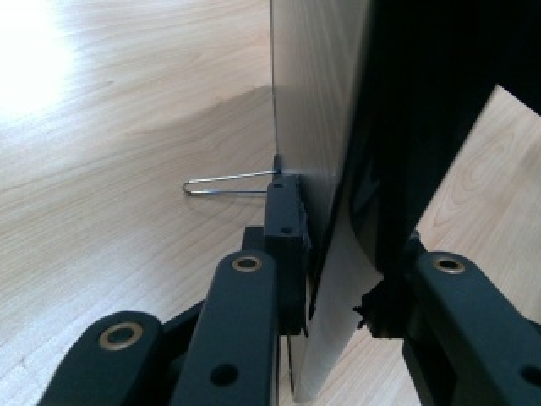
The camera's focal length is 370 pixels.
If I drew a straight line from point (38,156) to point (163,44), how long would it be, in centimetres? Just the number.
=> 17.4
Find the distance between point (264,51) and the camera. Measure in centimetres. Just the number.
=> 41.5
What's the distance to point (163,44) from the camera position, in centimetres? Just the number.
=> 37.1
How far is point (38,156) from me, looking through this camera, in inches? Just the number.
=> 10.4
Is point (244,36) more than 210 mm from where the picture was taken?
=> yes
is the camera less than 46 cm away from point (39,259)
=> yes
